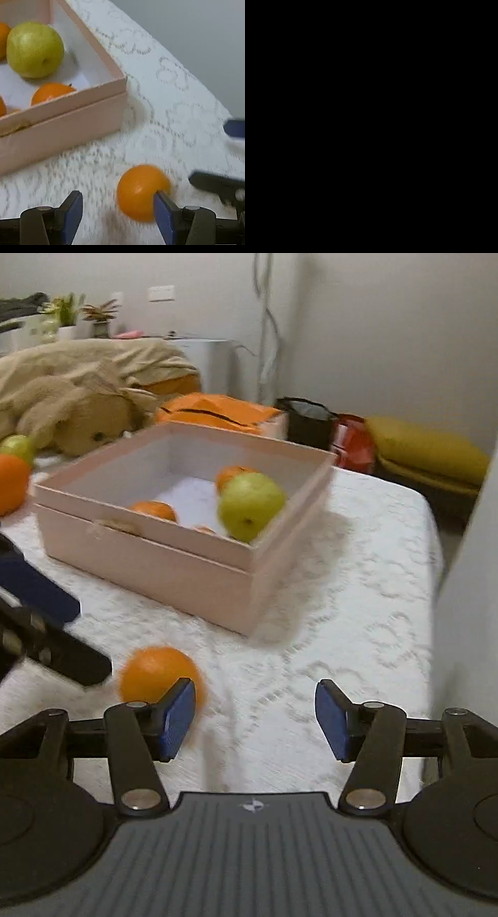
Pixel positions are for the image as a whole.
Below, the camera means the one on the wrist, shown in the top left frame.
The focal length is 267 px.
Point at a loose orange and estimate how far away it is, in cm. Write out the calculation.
Location: (142, 191)
Endpoints: (126, 216), (157, 167)
Span in the image = sqrt((157 - 126)**2 + (216 - 167)**2) = 58 px
Actual span ~ 4.2 cm
Depth = focal length * actual span / span in the image = 267 * 4.2 / 58 = 19.3 cm
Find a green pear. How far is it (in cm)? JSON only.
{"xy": [35, 50], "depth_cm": 23.3}
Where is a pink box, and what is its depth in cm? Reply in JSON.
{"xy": [17, 131], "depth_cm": 17.4}
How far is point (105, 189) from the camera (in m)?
0.211
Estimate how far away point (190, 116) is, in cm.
26.4
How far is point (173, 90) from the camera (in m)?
0.281
